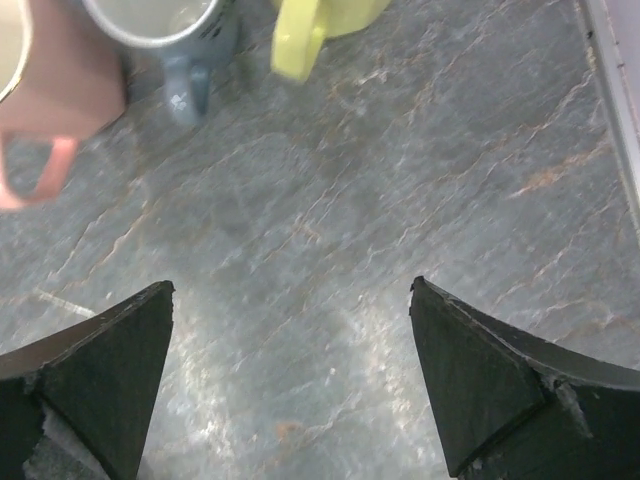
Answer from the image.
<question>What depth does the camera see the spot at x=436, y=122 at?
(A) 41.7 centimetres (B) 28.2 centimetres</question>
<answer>(B) 28.2 centimetres</answer>
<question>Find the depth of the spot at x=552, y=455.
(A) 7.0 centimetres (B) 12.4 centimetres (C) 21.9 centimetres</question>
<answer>(A) 7.0 centimetres</answer>
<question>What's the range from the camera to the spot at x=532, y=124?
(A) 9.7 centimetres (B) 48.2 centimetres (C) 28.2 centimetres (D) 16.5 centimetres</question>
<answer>(C) 28.2 centimetres</answer>
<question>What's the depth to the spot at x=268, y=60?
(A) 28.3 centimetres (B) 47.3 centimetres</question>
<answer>(A) 28.3 centimetres</answer>
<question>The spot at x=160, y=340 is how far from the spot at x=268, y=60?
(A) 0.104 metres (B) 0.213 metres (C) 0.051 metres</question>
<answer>(B) 0.213 metres</answer>
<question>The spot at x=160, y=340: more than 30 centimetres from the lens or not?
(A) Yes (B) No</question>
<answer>(B) No</answer>
